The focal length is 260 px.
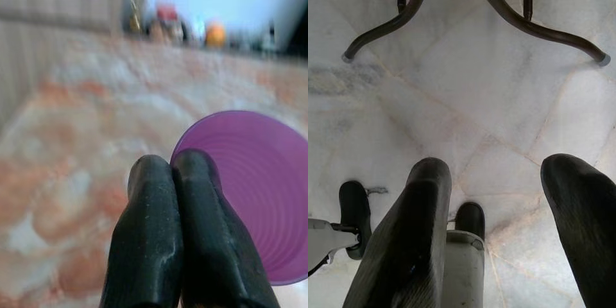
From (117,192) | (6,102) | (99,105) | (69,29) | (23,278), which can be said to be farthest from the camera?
(6,102)

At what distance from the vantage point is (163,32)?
1195 millimetres

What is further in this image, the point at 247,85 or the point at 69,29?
the point at 69,29

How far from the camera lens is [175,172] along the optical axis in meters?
0.093

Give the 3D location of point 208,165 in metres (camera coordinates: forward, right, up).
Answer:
(0.092, 0.019, -0.004)

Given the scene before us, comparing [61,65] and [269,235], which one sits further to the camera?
[61,65]

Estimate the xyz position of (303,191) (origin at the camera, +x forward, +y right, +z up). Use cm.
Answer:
(12.8, 7.5, -1.9)

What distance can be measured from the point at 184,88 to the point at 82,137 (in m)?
0.269

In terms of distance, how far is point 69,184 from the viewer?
0.948 feet

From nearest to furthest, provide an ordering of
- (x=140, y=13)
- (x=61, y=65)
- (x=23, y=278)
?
(x=23, y=278) → (x=61, y=65) → (x=140, y=13)

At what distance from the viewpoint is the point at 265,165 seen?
0.140 meters

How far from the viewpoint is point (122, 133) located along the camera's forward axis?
378 mm

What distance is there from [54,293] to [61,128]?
0.226 metres

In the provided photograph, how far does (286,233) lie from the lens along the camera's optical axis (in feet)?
0.425

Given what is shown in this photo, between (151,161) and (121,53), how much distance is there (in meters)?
0.613

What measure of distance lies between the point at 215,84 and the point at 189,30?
2.660 ft

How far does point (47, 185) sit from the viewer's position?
283 millimetres

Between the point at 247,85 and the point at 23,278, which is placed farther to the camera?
the point at 247,85

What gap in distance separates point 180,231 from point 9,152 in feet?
1.019

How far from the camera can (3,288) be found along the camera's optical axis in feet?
0.652

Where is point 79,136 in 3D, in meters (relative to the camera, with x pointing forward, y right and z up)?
(0.358, -0.102, 0.024)

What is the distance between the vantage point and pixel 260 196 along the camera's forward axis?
0.470 feet

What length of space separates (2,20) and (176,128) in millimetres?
764
